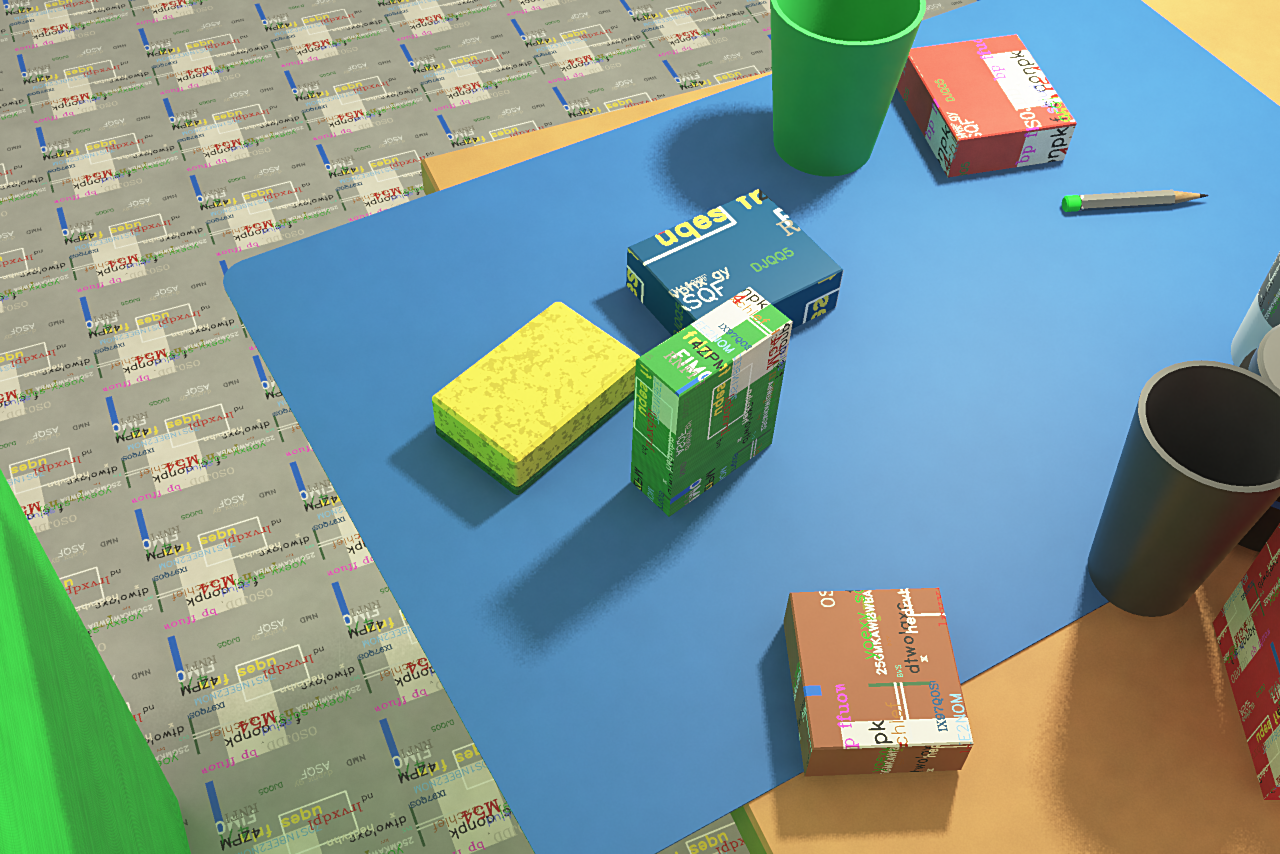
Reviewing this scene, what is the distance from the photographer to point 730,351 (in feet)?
2.077

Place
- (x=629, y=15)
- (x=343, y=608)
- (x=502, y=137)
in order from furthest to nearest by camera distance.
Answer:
(x=629, y=15) → (x=502, y=137) → (x=343, y=608)

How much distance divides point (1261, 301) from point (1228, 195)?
14.0 cm

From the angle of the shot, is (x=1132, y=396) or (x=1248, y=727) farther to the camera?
(x=1132, y=396)

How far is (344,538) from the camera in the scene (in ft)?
4.911

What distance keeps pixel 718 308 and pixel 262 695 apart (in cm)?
89.3

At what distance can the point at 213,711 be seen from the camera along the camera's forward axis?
53.86 inches

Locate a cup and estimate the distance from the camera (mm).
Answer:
(1178, 507), 588 mm

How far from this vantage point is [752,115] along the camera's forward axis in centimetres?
88.0

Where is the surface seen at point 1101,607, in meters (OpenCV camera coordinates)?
(0.217, 0.085, 0.666)

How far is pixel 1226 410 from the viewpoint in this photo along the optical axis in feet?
2.040

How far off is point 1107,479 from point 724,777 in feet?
0.842

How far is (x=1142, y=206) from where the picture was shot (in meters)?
0.836

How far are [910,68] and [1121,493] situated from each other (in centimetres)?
36.0

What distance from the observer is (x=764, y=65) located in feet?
6.632

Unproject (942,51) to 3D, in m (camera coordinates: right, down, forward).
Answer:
(0.187, -0.232, 0.878)

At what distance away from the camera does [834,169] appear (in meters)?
0.842

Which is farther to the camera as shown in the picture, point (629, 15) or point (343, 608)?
point (629, 15)
